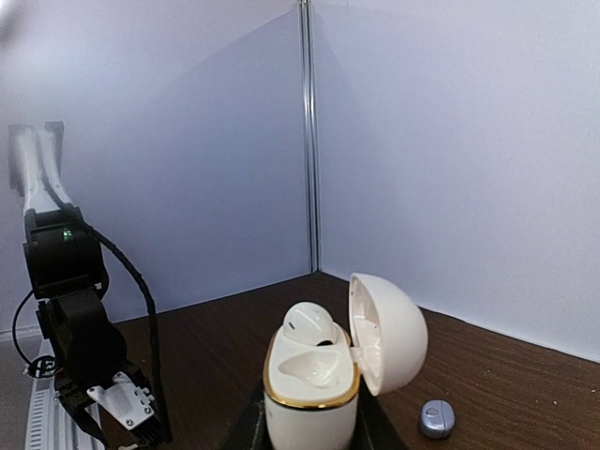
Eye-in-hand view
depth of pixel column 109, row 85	0.628 meters
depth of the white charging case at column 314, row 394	0.065 meters
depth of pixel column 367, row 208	0.868 meters
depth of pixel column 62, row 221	0.253 meters
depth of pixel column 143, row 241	0.738 meters
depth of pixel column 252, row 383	0.468 meters
